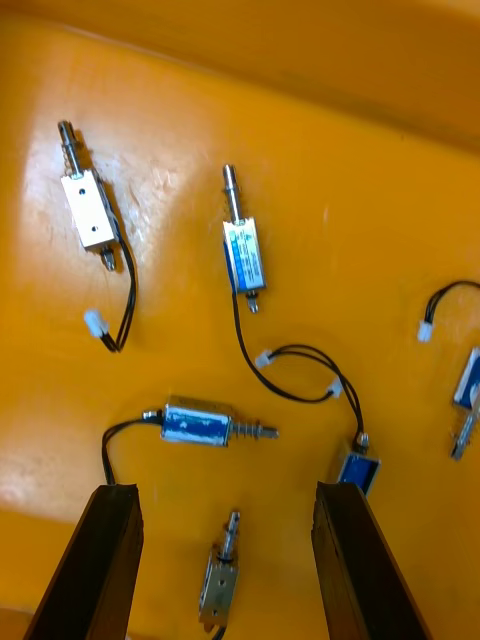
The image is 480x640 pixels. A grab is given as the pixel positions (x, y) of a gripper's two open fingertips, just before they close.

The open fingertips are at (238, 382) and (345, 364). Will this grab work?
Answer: No

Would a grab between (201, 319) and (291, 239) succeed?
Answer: No

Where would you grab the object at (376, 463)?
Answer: [[274, 323], [309, 422]]

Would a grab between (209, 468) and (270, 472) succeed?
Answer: No

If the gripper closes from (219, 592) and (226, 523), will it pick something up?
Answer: No

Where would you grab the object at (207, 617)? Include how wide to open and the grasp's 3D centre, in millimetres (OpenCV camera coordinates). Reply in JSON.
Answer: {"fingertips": [[185, 552], [259, 564]], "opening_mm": 37, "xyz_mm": [-4, 121, 190]}

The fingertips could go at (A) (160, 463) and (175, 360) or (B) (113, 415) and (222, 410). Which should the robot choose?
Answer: A

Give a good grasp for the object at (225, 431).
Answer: [[197, 459], [211, 378]]

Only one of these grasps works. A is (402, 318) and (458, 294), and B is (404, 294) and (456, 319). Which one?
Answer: B

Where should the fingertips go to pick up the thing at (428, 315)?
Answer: [[403, 293], [455, 323]]

